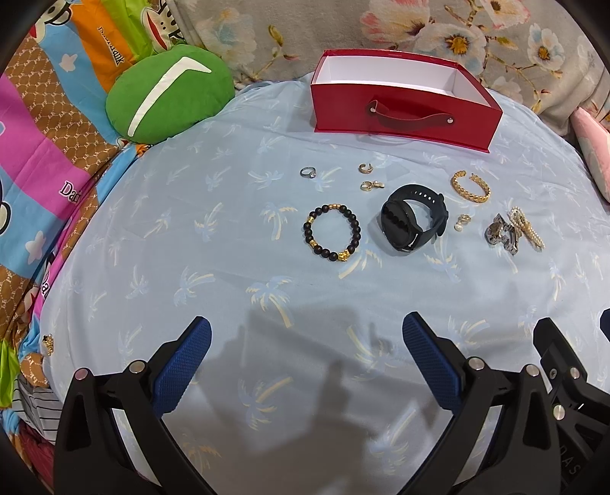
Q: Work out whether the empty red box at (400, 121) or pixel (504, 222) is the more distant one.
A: the empty red box at (400, 121)
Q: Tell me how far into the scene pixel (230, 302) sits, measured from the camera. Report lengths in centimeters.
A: 20.5 cm
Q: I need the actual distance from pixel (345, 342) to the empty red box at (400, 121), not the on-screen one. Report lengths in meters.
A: 0.299 m
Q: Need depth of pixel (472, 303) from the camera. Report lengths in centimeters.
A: 17.1 cm
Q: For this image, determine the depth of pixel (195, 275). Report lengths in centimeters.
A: 22.7 cm
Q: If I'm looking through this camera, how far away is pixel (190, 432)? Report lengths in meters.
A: 0.135 m
